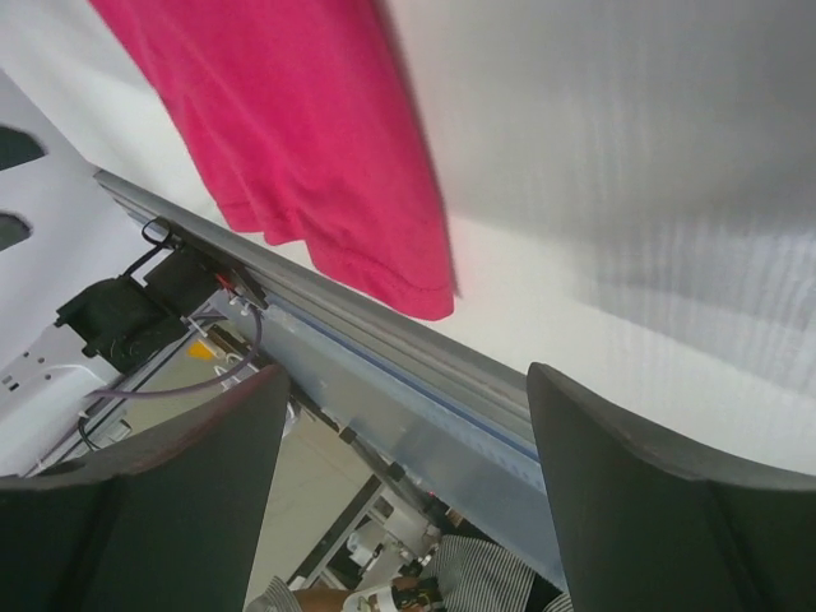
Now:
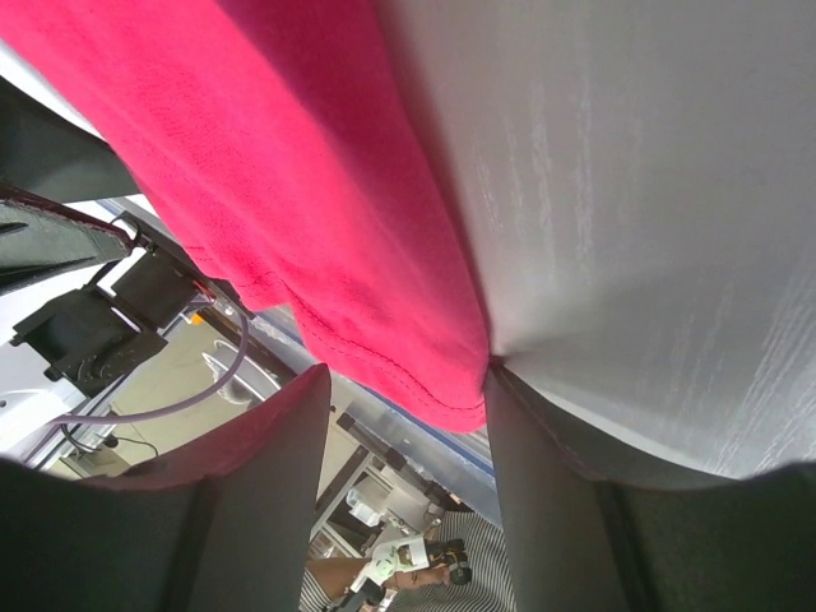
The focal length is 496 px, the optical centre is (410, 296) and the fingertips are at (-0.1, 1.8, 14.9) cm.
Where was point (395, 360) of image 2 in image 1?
[379, 259]
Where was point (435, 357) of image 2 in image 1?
[406, 242]
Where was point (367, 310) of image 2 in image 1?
[359, 217]
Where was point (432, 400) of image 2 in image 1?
[406, 286]
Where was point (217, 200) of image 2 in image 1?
[253, 132]
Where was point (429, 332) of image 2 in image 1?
[401, 220]
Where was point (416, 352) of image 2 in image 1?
[393, 244]
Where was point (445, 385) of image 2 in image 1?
[414, 265]
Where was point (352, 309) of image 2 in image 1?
[348, 219]
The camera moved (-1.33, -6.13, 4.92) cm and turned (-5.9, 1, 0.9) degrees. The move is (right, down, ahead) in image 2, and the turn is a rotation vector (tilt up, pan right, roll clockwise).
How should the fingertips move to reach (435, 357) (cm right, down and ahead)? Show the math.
Match in image 1: (406, 242)
Lens distortion: small
Corrected for the turn = (406, 242) rotated by (5.9, -1, -0.9) degrees = (396, 190)
Shift in y = 190 - 357 = -167 px
Pixels from centre = 190 - 296 = -106 px
Depth = (focal length · move down - pixels from centre · move ahead) / shift = (496 · (-6.13) - (-106) · 4.92) / (-167) = (-3040.48 - (-521.52)) / (-167) = -2518.96 / (-167) = 15.1 cm
Right of the camera = (x - centre x) · depth / focal length = (435 - 410) · 15.1 / 496 = 0.8 cm
Down from the camera = (y - centre y) · depth / focal length = (357 - 296) · 15.1 / 496 = 1.9 cm
Offset = (right, down, depth) - fingertips = (0.8, 1.9, 15.1) - (-0.1, 1.8, 14.9) = (0.9, 0.1, 0.2) cm
Between the fingers? yes
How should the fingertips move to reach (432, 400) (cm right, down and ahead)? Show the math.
Match in image 1: (406, 286)
Lens distortion: small
Corrected for the turn = (406, 286) rotated by (5.9, -1, -0.9) degrees = (397, 235)
Shift in y = 235 - 400 = -165 px
Pixels from centre = 235 - 296 = -61 px
Depth = (focal length · move down - pixels from centre · move ahead) / shift = (496 · (-6.13) - (-61) · 4.92) / (-165) = (-3040.48 - (-300.12)) / (-165) = -2740.36 / (-165) = 16.6 cm
Right of the camera = (x - centre x) · depth / focal length = (432 - 410) · 16.6 / 496 = 0.7 cm
Down from the camera = (y - centre y) · depth / focal length = (400 - 296) · 16.6 / 496 = 3.5 cm
Offset = (right, down, depth) - fingertips = (0.7, 3.5, 16.6) - (-0.1, 1.8, 14.9) = (0.8, 1.7, 1.7) cm
Between the fingers? no
